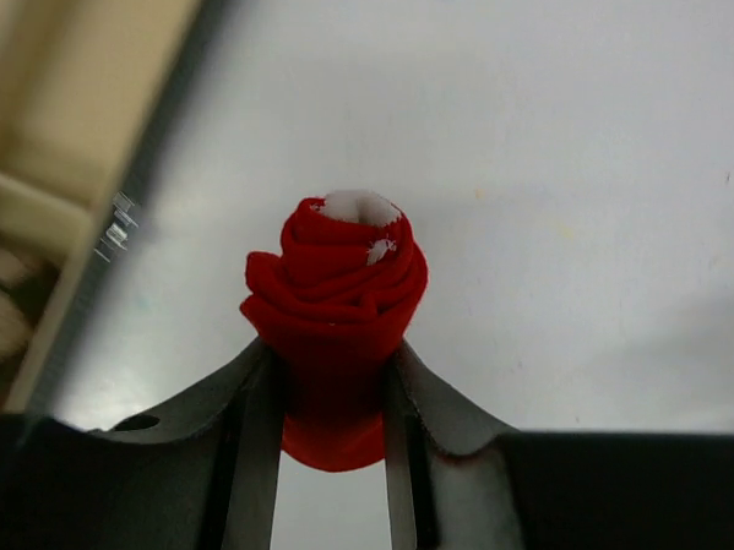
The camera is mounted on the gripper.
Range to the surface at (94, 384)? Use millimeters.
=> 242 mm
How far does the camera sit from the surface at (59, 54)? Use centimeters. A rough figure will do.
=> 22 cm
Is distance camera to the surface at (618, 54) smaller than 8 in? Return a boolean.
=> false
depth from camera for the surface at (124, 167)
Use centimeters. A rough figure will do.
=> 23 cm
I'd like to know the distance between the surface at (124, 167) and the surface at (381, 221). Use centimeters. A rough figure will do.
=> 17 cm
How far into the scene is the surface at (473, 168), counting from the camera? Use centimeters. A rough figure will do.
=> 29 cm
